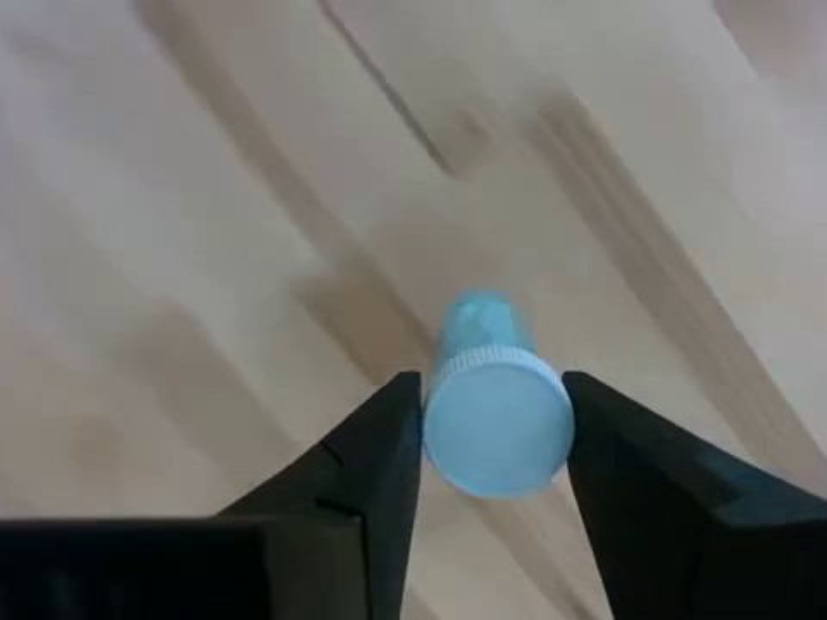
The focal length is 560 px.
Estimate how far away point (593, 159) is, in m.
0.16
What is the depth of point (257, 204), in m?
0.17
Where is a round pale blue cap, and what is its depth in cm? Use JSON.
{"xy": [498, 412], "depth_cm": 9.5}
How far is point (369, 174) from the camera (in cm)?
16.7
